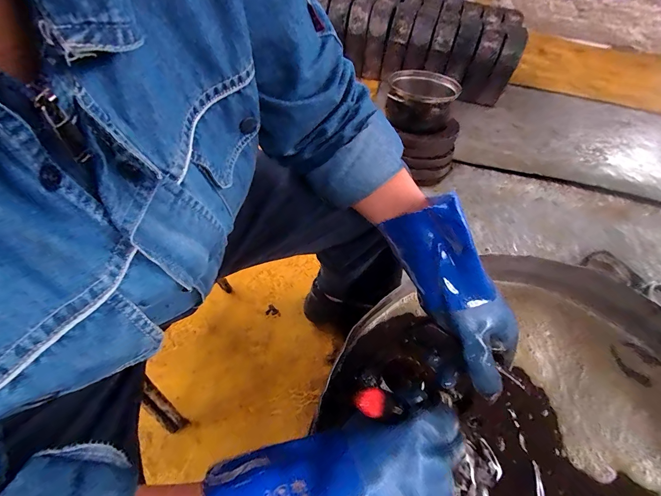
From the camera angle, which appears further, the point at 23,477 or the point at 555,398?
the point at 555,398

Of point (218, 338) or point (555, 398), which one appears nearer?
point (555, 398)

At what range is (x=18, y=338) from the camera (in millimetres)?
150

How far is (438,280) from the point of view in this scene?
299 mm

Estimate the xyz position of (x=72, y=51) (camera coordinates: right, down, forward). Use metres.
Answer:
(-0.099, -0.076, 0.123)

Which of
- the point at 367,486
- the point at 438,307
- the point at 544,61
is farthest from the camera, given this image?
the point at 544,61

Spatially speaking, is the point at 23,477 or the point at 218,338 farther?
the point at 218,338

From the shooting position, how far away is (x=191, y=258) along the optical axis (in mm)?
232

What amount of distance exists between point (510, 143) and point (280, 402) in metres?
1.178

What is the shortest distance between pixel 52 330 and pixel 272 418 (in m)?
0.560

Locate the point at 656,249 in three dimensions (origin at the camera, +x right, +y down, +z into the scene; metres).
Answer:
(0.907, 0.005, 0.889)

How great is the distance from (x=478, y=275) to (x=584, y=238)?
2.798ft

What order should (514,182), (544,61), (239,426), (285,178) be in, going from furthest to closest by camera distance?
(544,61) > (514,182) > (239,426) > (285,178)

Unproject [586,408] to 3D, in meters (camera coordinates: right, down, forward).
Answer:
(0.320, 0.201, 0.399)

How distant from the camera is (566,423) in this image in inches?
15.27

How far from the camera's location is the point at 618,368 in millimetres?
426

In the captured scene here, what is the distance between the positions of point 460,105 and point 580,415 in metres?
1.251

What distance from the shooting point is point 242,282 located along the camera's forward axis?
32.04 inches

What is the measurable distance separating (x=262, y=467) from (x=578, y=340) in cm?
45.1

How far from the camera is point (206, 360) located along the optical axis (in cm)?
69.4

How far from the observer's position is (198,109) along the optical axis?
0.760ft

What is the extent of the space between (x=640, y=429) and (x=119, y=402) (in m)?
0.595

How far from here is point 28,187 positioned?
142 millimetres
